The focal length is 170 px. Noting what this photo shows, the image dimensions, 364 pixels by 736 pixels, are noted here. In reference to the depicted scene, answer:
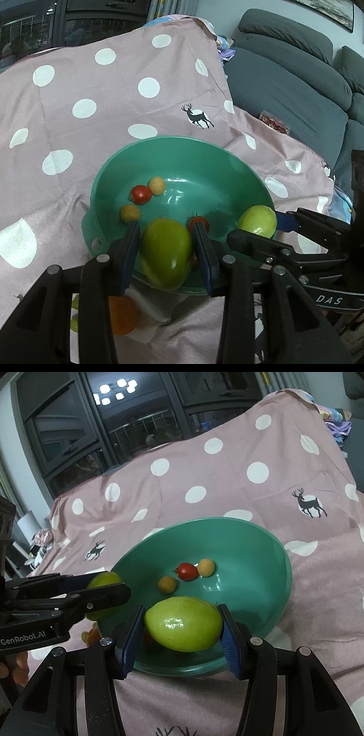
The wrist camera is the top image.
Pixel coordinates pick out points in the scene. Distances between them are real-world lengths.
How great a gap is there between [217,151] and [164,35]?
0.502 m

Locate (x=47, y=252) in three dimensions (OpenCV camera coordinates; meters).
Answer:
(-0.165, 0.089, 0.151)

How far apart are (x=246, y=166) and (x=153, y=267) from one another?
192 mm

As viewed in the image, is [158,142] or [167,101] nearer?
[158,142]

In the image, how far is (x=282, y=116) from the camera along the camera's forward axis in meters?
0.533

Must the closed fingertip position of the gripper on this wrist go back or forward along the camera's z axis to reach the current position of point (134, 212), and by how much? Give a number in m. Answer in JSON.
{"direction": "forward", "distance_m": 0.080}

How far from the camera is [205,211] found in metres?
0.259

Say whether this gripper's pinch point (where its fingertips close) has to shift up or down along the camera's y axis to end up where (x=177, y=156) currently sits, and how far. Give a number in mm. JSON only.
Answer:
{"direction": "up", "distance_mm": 75}

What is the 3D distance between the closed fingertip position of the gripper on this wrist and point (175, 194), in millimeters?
139

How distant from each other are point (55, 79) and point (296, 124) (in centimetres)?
81.3

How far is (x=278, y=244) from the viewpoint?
10.3cm

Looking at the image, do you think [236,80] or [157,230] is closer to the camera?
[157,230]

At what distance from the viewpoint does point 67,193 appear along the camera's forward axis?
18.7 centimetres

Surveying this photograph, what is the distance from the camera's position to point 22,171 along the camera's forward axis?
221mm

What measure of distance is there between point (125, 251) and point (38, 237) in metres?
0.170

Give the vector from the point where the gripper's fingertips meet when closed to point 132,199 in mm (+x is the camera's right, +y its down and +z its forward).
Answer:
(-57, -11, 100)

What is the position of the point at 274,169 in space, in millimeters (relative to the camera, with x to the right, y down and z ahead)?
(259, -34, 429)

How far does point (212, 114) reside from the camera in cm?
52.1

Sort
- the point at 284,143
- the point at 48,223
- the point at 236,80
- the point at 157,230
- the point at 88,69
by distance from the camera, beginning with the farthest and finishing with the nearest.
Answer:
the point at 236,80 → the point at 284,143 → the point at 88,69 → the point at 48,223 → the point at 157,230

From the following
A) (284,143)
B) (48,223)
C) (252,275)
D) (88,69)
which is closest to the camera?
(252,275)

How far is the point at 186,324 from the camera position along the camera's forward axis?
0.117 m

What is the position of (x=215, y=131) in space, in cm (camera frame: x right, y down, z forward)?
(10.1, -15.1, 49.1)

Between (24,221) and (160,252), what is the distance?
191mm

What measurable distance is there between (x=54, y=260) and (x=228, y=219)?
248mm

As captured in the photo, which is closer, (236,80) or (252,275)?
(252,275)

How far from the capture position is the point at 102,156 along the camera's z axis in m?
0.297

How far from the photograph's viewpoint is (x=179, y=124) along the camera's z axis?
452mm
